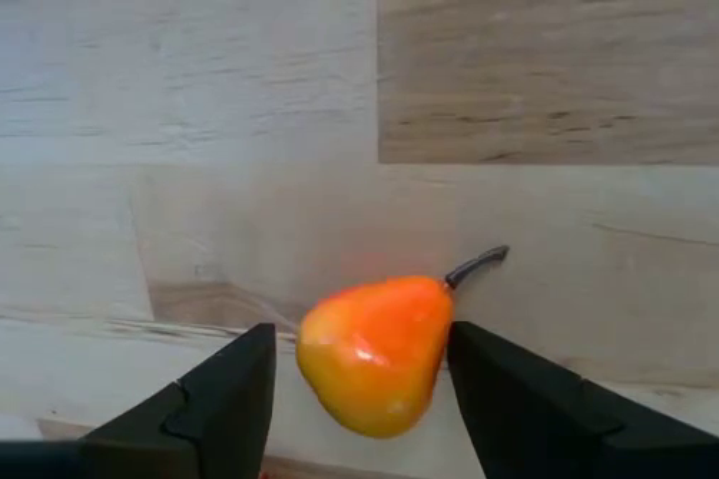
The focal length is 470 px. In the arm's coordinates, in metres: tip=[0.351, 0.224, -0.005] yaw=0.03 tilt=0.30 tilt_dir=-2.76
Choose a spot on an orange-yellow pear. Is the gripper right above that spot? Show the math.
Orange-yellow pear: pixel (370, 346)
Spot straight below the gripper: (372, 337)
Error right in the picture ~ 0.002 m
Error up in the picture ~ 0.008 m
Picture right, in the arm's axes = (cos(yaw), sin(yaw)) = (cos(0.03), sin(0.03)) = (1.000, 0.030)
Picture up, in the arm's axes = (-sin(yaw), cos(yaw)) = (-0.030, 1.000)
Move = error right * picture right + error up * picture up = 0.002 * (1.000, 0.030) + 0.008 * (-0.030, 1.000) = (0.002, 0.008) m
New position = tip + move = (0.351, 0.224) + (0.002, 0.008) = (0.353, 0.232) m
Length of the move = sqrt(0.002**2 + 0.008**2) = 0.008 m
Lined up (within 0.02 m)? 0.008 < 0.02, so yes
